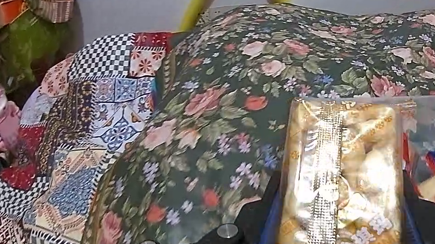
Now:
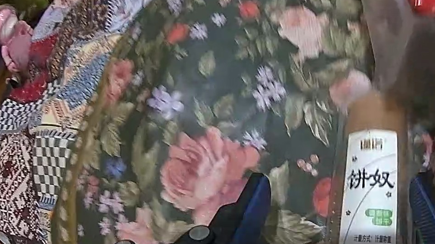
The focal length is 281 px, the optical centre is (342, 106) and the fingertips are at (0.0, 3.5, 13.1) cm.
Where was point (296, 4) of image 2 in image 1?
[249, 195]
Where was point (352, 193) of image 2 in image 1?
out of view
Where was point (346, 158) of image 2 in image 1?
out of view
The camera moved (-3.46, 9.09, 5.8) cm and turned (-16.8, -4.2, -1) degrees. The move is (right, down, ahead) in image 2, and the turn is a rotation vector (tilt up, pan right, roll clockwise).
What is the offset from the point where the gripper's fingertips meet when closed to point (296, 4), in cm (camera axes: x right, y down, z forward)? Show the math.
Same point in image 1: (249, 195)
Lens distortion: too large to triangulate
Estimated depth ≈ 21.9 cm
Right of the camera ≈ -3.8 cm
Down from the camera ≈ -8.4 cm
Offset = (right, down, depth) − fingertips = (-3.8, -8.4, 21.9) − (0.0, 3.5, 13.1) = (-3.8, -11.9, 8.8) cm
Is that point where the fingertips would close? no
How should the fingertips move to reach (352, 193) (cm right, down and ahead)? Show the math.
Same point in image 1: out of view, so can't triangulate
Estimated depth ≈ 12.4 cm
Right of the camera ≈ 0.5 cm
Down from the camera ≈ 4.0 cm
Offset = (right, down, depth) − fingertips = (0.5, 4.0, 12.4) − (0.0, 3.5, 13.1) = (0.5, 0.5, -0.7) cm
Is that point where the fingertips would close? yes
